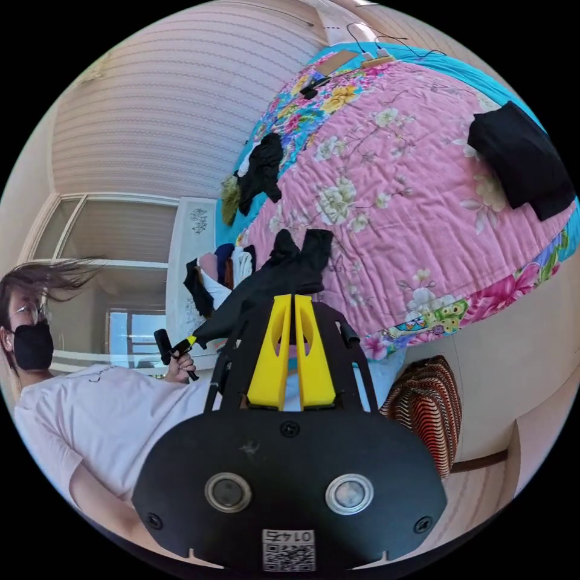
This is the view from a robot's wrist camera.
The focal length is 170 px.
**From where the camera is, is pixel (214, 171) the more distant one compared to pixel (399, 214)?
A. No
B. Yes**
B.

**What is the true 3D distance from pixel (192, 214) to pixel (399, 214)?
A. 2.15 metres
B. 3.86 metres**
A.

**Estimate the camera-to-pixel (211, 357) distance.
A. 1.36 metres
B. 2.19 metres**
A.

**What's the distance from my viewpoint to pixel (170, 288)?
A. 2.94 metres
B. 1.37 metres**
B.

